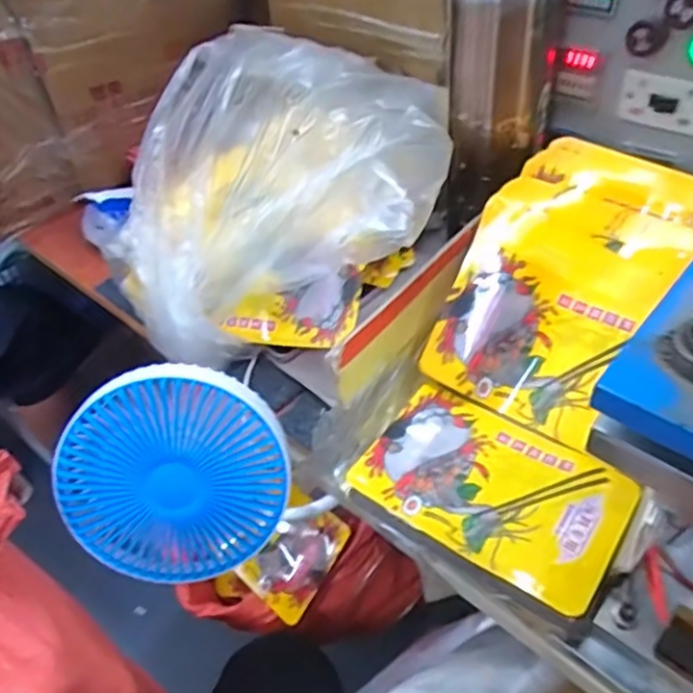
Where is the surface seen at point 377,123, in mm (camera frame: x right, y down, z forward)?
(25, -177, 487)

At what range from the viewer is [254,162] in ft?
1.716

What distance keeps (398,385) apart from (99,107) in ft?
1.815

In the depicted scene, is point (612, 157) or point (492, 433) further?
point (612, 157)

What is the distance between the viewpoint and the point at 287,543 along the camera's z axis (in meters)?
0.653

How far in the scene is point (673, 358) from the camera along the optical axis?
0.791ft

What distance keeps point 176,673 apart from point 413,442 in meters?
0.929

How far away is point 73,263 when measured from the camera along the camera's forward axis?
76.3 centimetres

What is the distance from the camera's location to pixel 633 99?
0.543 meters

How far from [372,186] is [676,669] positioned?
14.99 inches

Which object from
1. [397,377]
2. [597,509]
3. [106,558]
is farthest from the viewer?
[397,377]

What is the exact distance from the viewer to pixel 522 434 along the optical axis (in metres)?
0.467

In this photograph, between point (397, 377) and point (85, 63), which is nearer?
point (397, 377)

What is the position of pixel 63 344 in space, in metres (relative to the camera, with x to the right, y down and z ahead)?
(-0.482, -0.004, 1.044)

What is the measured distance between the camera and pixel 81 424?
43.9 cm

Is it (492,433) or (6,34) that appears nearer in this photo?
(492,433)

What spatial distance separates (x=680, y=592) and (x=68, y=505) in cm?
42.7

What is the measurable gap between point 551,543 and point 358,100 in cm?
37.2

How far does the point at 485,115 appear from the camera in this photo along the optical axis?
564 millimetres

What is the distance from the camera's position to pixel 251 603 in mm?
648

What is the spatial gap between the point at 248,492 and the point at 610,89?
472 mm

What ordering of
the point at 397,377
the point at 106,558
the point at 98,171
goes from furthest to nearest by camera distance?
1. the point at 98,171
2. the point at 397,377
3. the point at 106,558

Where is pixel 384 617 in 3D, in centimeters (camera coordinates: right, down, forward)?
(4.5, 32.3, 73.3)
